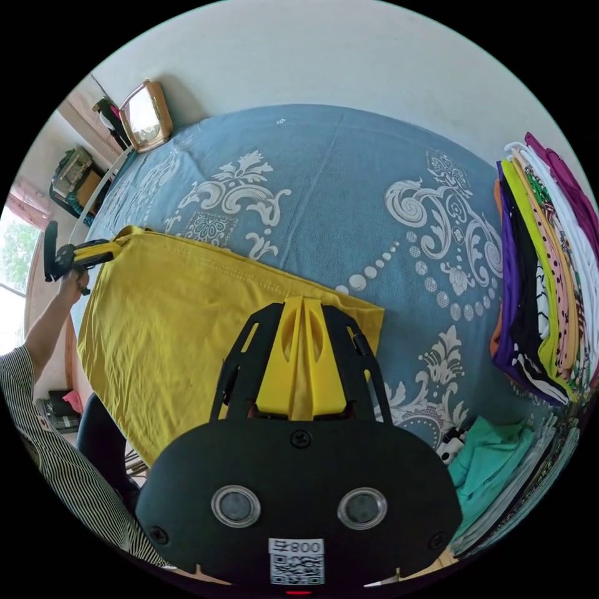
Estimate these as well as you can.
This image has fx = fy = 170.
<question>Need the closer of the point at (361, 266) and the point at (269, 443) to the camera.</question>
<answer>the point at (269, 443)</answer>
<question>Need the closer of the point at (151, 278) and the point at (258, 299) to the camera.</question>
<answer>the point at (258, 299)</answer>
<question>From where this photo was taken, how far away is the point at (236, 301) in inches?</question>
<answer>10.4 in</answer>
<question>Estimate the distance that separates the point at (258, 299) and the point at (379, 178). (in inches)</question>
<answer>13.1 in</answer>
